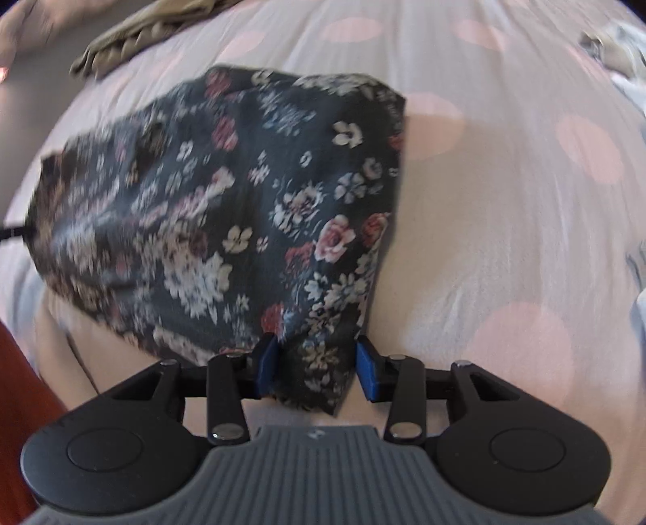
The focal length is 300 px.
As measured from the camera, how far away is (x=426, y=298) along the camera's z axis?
0.145 meters

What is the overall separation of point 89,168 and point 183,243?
0.219 metres

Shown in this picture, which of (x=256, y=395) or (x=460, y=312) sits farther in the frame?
(x=460, y=312)

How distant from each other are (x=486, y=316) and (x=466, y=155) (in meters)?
0.103

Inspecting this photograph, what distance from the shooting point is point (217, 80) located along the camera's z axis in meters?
0.220

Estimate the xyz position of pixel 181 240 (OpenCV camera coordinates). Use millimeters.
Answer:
(-86, -17, 175)

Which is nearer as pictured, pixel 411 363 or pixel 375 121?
pixel 411 363

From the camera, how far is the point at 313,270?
13.2 cm

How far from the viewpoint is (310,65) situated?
0.786 ft

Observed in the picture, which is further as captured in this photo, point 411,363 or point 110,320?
point 110,320

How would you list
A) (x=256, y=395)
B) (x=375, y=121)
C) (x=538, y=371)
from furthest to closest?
(x=375, y=121), (x=538, y=371), (x=256, y=395)

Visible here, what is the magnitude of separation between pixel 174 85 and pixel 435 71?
31.7cm

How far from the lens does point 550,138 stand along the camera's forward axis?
0.152 m

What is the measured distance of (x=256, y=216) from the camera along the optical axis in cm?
16.6

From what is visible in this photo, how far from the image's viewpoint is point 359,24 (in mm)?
254

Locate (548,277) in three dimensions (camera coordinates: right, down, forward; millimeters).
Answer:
(127, 5, 128)

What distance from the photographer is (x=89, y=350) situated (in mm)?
195

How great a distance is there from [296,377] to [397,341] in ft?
0.172

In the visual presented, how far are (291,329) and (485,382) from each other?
0.273ft

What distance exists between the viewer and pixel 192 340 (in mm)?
165

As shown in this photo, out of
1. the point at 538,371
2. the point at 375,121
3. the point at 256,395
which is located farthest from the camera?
the point at 375,121

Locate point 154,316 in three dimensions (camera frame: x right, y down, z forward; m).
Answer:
(-0.109, 0.032, 0.177)

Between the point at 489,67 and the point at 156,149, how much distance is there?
303mm
